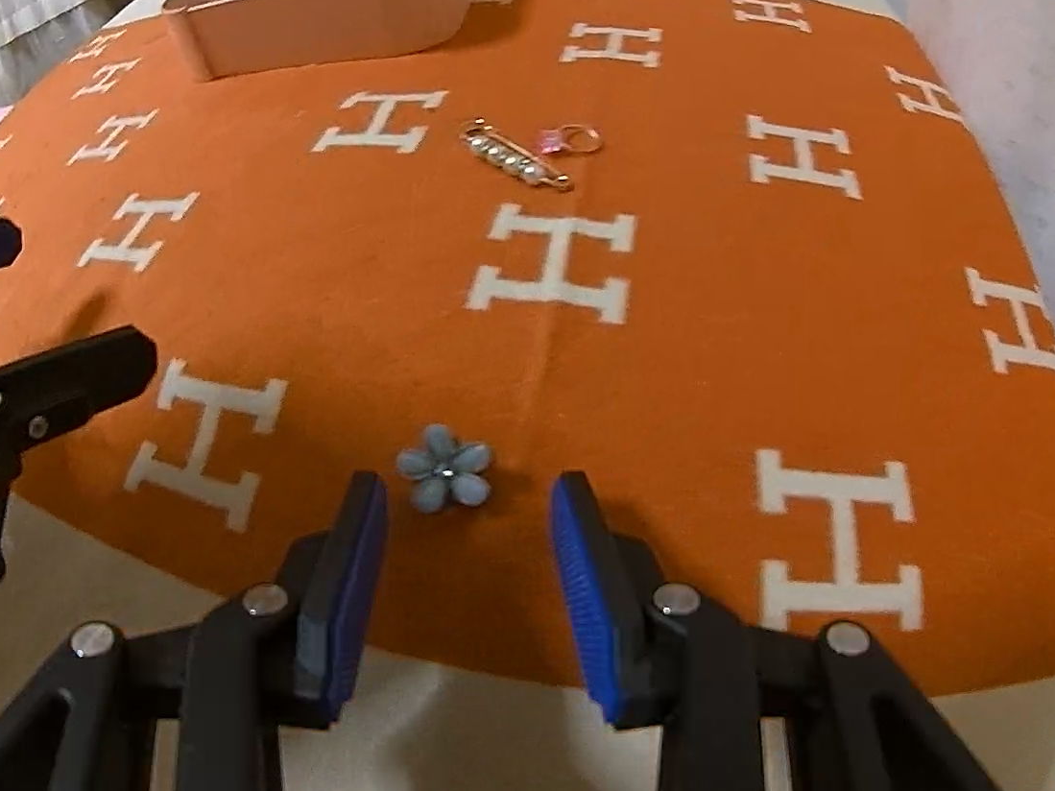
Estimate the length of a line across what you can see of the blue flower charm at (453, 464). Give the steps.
Real span ≈ 2.1 cm
Opposite edges: (400, 474), (491, 458)
Span in the image = √((491 - 400)² + (474 - 458)²) = 92 px
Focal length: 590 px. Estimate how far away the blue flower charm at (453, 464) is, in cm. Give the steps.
Depth = focal length × real span / span in the image = 590 × 2.1 / 92 = 13.5 cm
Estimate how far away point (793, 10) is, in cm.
27.5
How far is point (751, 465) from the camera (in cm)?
13.2
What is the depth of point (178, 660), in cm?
6.6
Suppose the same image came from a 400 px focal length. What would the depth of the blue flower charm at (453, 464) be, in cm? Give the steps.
Depth = focal length × real span / span in the image = 400 × 2.1 / 92 = 9.1 cm
